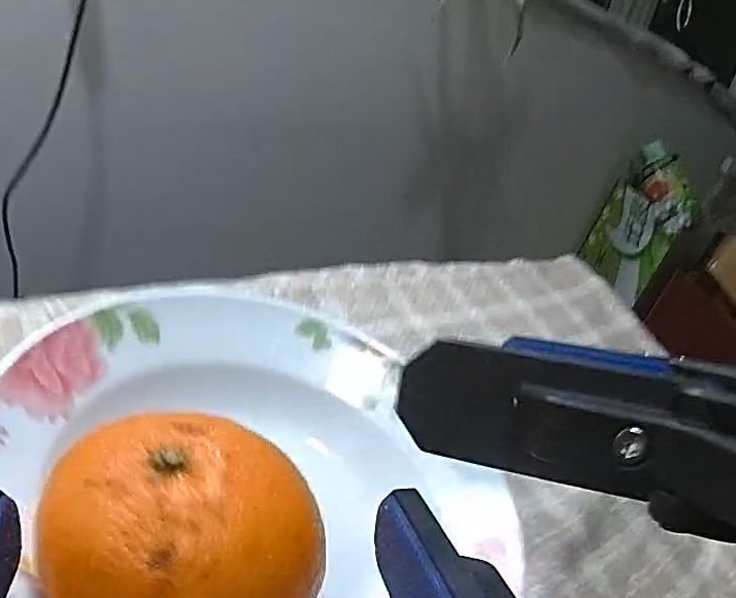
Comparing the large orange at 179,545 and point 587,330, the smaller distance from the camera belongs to the large orange at 179,545.
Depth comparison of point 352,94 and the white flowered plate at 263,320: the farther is point 352,94.
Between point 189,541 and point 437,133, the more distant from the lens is point 437,133.
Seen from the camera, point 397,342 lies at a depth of thirty-two centimetres.
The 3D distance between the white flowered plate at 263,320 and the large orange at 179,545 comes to thirteen centimetres.
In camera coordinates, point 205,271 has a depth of fifty-three centimetres.
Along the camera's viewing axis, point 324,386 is twenty-four centimetres out.
